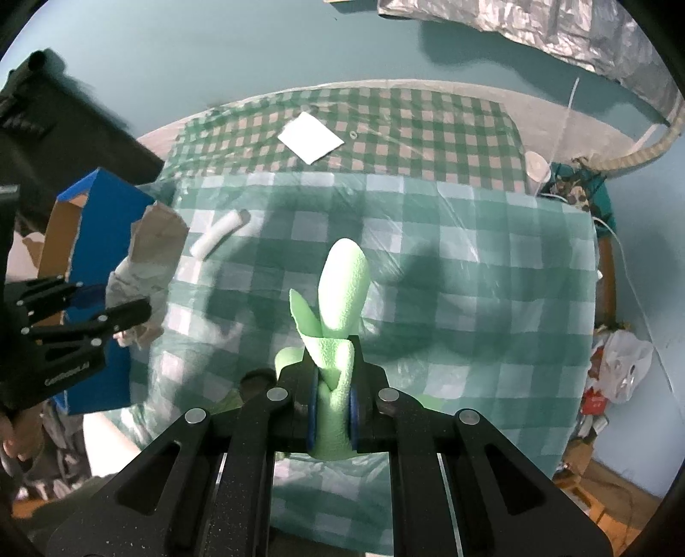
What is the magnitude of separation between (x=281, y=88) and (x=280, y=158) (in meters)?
0.26

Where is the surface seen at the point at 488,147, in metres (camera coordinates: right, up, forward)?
(0.404, 0.334, 0.534)

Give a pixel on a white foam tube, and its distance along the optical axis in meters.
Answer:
(220, 233), 0.257 meters

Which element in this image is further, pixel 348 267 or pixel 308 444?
pixel 348 267

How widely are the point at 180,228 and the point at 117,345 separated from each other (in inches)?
8.75

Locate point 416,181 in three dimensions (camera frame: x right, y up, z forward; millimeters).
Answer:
(80, 91, 229)

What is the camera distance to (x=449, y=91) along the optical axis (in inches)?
22.24

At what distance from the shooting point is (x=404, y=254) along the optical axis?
21.9 centimetres

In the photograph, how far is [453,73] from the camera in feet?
1.66

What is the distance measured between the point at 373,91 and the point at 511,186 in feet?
1.50

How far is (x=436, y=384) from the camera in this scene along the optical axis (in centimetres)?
19.1

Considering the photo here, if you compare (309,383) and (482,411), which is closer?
(309,383)

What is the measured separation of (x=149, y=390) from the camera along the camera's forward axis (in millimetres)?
252

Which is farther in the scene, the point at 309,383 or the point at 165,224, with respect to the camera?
the point at 165,224

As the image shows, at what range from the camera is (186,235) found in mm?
180

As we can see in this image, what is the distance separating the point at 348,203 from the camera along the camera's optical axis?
9.46 inches

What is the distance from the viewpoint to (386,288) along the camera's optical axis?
21.7 centimetres

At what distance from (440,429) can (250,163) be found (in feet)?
2.62
